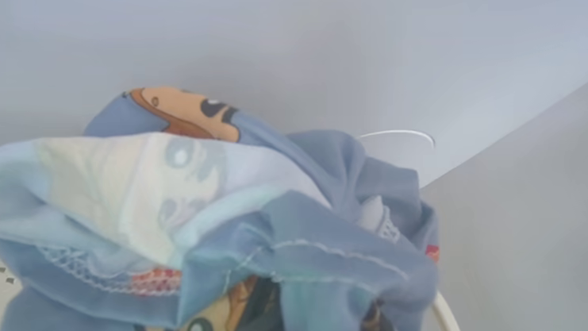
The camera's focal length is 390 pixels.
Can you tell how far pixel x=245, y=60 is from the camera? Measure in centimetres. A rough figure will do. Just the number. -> 18
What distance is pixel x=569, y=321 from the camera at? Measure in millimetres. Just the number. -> 401
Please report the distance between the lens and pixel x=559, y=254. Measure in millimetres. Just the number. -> 439
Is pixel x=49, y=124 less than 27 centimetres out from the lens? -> Yep.
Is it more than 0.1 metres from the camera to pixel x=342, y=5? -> Yep.
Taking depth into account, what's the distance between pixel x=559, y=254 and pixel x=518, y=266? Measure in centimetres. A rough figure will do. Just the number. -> 7
